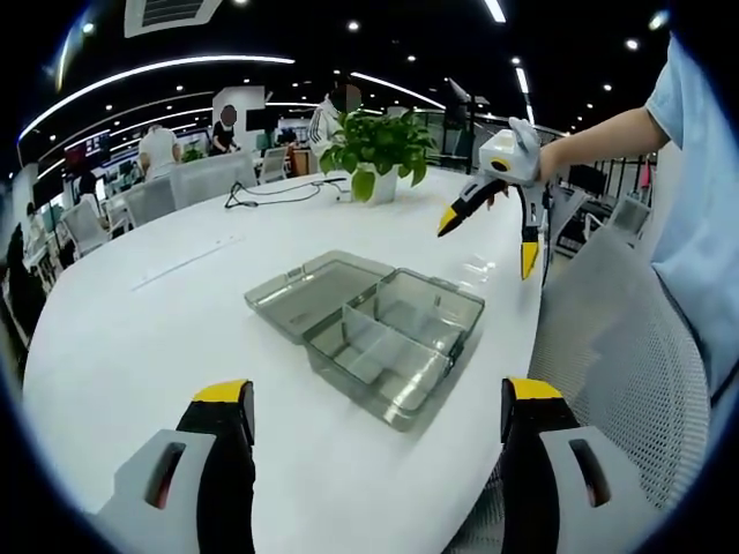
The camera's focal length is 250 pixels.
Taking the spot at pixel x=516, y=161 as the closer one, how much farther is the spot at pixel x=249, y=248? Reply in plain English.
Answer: 20.8 centimetres, approximately.
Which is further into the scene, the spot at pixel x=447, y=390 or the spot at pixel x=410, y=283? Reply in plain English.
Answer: Farther: the spot at pixel x=410, y=283
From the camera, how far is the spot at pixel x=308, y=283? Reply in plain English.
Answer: Somewhere near 30.8 centimetres.
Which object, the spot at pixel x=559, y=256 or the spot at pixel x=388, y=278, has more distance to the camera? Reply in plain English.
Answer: The spot at pixel x=559, y=256 is the more distant one.
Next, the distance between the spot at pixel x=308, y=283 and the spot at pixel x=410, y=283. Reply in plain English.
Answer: Roughly 12.9 centimetres.
